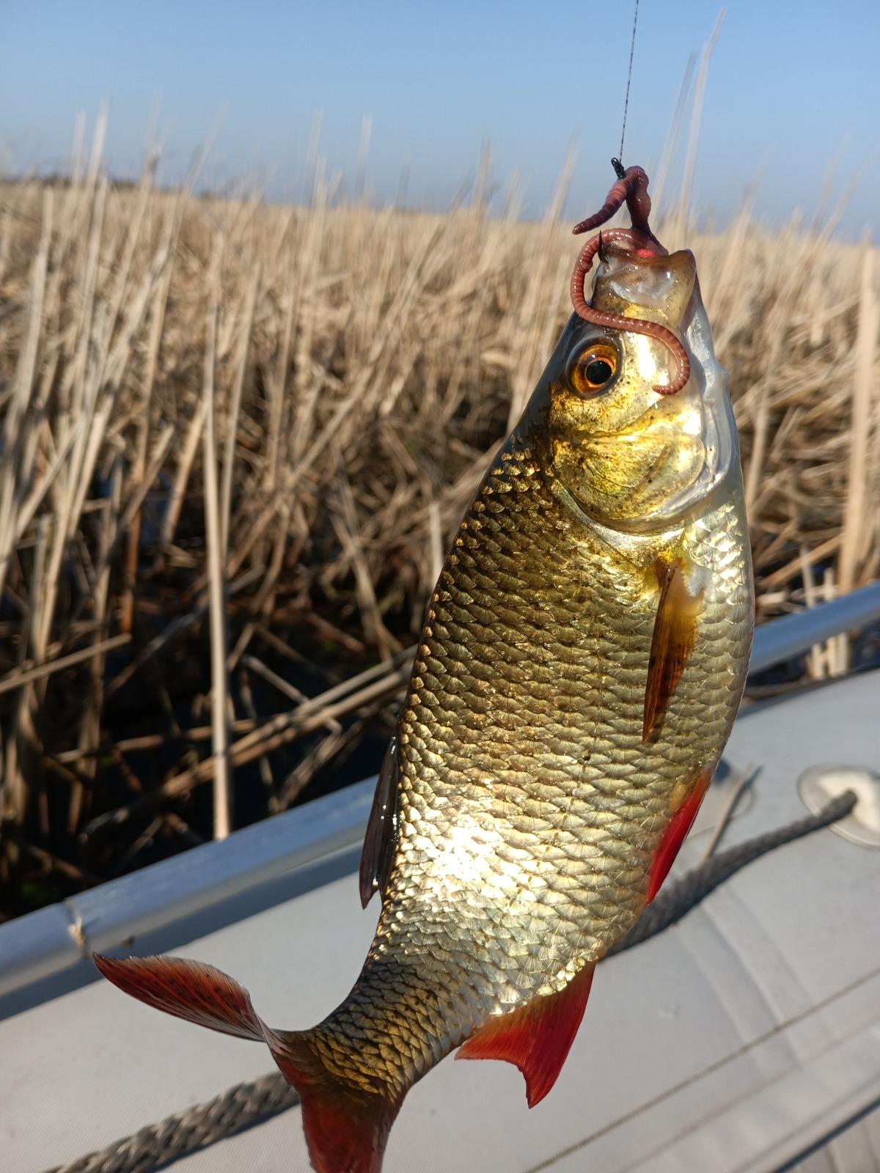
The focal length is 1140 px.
How far from the camera would you say the pink worm is? Use centimetres.
=> Around 25.7 cm
